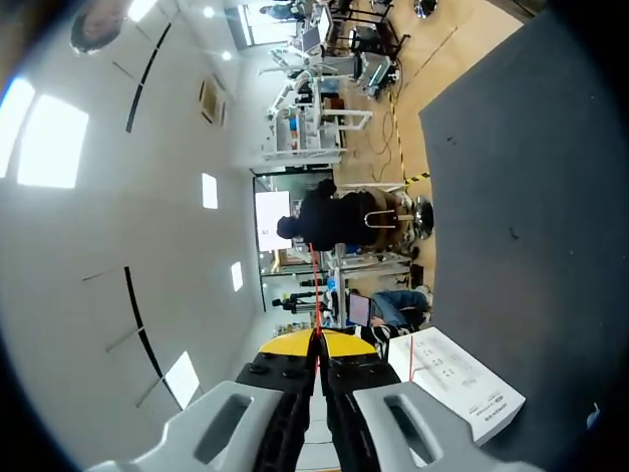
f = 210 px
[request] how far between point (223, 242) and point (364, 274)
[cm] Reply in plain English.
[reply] Measured point to point, point (223, 242) and point (364, 274) are 310.0 centimetres apart.
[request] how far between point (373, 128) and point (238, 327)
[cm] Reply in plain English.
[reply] Measured point to point, point (373, 128) and point (238, 327) are 463.3 centimetres apart.
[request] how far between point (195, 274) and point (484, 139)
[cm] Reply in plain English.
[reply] Measured point to point, point (195, 274) and point (484, 139) are 333.9 centimetres apart.
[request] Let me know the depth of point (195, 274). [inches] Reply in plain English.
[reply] Point (195, 274) lies at roughly 108.8 inches from the camera.
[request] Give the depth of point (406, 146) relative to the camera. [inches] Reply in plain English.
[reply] The depth of point (406, 146) is 68.9 inches.
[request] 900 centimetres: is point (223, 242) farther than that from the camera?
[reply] No
